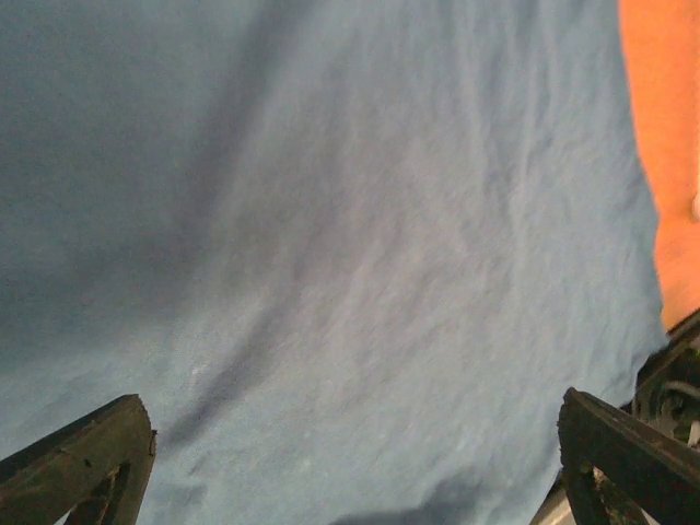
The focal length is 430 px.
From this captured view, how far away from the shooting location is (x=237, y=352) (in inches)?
6.16

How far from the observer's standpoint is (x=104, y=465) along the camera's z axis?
7.6cm

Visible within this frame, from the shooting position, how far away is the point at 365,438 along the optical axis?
195 mm

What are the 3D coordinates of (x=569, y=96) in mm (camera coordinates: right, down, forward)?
(139, -104, 263)

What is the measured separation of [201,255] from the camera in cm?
14.6

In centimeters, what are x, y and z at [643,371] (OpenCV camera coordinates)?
(25.4, 9.2, 36.1)

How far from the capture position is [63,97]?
0.391 feet

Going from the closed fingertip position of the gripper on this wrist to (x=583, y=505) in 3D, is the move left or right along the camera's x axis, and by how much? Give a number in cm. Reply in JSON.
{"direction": "right", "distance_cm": 4.5}

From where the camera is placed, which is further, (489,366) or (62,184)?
(489,366)

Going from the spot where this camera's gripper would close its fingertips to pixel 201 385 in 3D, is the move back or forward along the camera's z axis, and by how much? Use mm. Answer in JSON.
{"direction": "forward", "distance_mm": 55}

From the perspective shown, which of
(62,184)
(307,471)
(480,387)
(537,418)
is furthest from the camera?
(537,418)

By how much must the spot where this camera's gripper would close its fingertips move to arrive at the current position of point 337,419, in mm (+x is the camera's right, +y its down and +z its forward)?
(-5, 33, 90)

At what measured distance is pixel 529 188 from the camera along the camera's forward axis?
0.816 feet

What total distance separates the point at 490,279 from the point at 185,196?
0.166m

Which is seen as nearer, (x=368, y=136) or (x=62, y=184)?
(x=62, y=184)

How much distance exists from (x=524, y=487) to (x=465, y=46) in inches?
10.50

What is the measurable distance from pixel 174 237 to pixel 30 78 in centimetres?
5.7

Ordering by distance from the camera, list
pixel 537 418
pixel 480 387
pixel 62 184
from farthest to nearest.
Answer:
pixel 537 418 > pixel 480 387 > pixel 62 184

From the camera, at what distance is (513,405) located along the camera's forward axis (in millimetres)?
260

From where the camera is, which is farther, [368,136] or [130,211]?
[368,136]

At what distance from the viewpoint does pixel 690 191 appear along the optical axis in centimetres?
39.4

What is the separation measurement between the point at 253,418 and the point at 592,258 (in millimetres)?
257

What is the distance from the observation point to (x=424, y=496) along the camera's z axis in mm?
221

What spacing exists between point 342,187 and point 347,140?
1.9 cm

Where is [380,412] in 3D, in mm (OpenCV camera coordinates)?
(16, 69, 199)

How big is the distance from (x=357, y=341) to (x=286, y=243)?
0.056m

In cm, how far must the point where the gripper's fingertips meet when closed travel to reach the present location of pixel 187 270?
8.0
